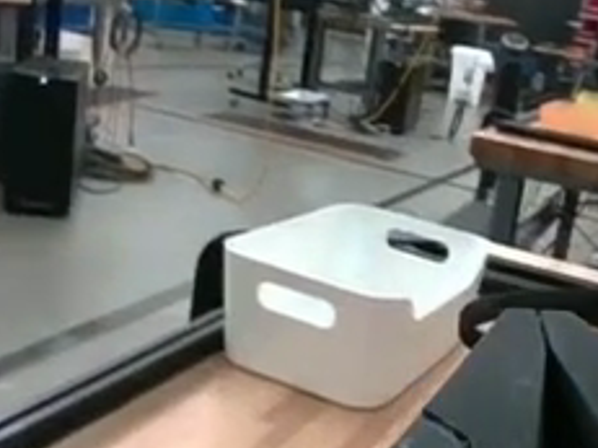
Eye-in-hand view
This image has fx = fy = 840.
closest to cam between pixel column 177, row 3 and pixel column 24, row 340?

pixel column 24, row 340

How far does the camera sit from pixel column 60, row 260? No need to be exact. Say it as you would aloud.

three hundred twenty centimetres

What distance separates pixel column 205, row 19 from the camera? No need to be exact. Say it as you would aloud.

five hundred ninety centimetres

Which one's nearer, pixel column 332, row 371 or pixel column 456, row 34?

pixel column 332, row 371

how far away is pixel column 122, row 102 from the camera in this shot
No need to be exact. Say it as you would aloud.

five hundred fifty-one centimetres

